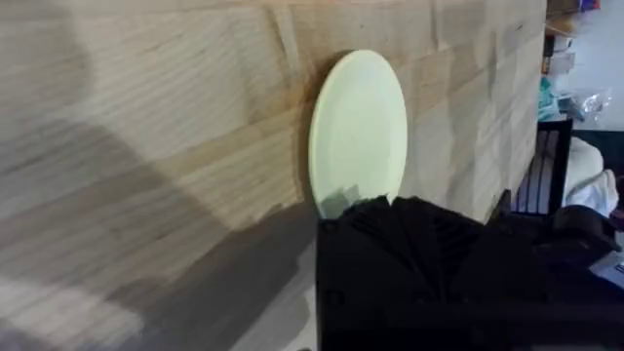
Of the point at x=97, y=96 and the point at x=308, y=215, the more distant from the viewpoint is the point at x=308, y=215.
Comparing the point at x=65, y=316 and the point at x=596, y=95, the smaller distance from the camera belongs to the point at x=65, y=316.
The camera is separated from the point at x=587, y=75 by 213 cm.
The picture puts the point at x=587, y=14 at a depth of 202 cm.
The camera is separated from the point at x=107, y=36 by 11 cm.
